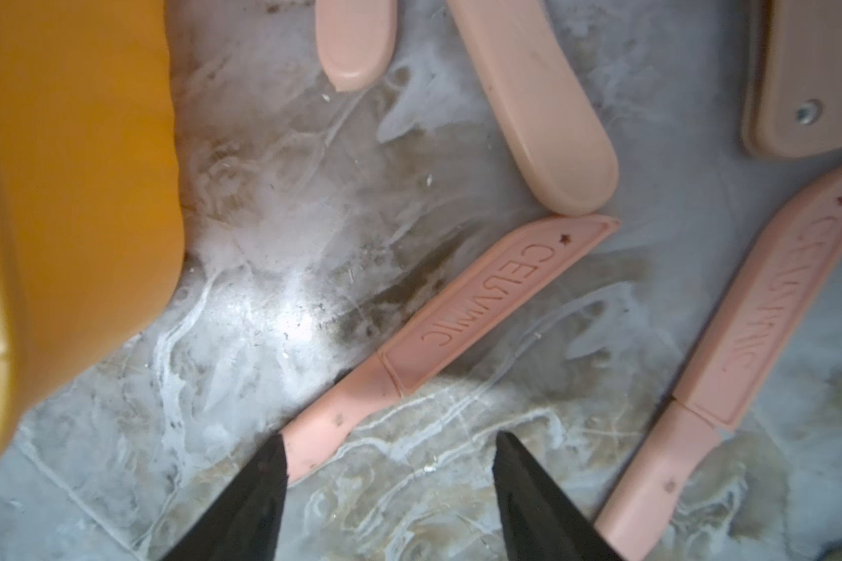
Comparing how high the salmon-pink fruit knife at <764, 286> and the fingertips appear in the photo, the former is higher.
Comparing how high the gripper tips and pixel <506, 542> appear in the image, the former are higher.
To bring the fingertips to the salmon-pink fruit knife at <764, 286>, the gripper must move 111mm to the right, 37mm up and 25mm forward.
